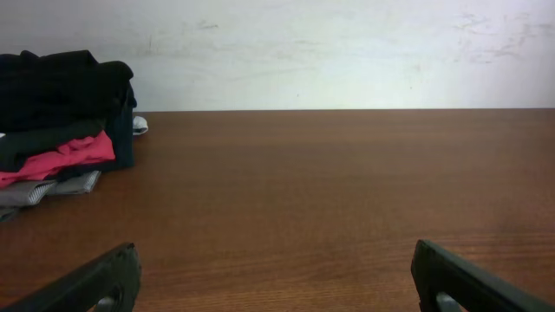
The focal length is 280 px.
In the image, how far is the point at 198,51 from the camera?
547 mm

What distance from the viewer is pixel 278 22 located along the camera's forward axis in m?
0.537

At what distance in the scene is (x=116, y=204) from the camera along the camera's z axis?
357 mm

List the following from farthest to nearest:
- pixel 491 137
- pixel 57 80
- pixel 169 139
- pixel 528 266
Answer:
pixel 491 137, pixel 169 139, pixel 57 80, pixel 528 266

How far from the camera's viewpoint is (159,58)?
1.787 ft

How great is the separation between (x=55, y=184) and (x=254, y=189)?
0.824 feet

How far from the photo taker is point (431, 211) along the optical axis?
0.372m

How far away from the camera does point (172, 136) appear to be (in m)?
0.511

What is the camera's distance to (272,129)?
0.553 metres

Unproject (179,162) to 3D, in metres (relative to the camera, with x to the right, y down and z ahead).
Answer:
(-0.155, 0.009, 0.442)

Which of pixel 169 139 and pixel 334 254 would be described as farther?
pixel 169 139

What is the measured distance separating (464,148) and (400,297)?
1.235 feet

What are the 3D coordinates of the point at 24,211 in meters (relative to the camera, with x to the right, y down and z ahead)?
(-0.308, 0.066, 0.339)

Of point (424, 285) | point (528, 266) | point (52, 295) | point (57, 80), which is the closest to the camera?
point (52, 295)

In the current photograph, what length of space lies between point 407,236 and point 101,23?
1.975ft

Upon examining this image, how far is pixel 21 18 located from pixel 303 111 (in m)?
0.541

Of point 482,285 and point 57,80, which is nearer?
point 482,285

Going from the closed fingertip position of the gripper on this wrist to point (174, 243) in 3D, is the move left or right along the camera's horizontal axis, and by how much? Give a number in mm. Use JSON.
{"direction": "left", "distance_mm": 114}

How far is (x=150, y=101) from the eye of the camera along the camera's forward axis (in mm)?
587

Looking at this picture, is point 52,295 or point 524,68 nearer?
point 52,295

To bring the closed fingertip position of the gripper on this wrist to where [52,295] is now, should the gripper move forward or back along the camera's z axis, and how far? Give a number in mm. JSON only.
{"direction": "back", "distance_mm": 34}

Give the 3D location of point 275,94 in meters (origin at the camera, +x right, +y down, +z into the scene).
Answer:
(-0.007, -0.135, 0.614)

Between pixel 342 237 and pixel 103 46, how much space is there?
53.8 centimetres

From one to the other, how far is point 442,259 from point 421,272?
0.044ft

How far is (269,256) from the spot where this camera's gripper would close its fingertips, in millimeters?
219

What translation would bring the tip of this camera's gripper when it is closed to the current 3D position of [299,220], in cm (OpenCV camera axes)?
(2.7, 4.5, 25.2)

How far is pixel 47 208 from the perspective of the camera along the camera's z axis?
0.345 metres
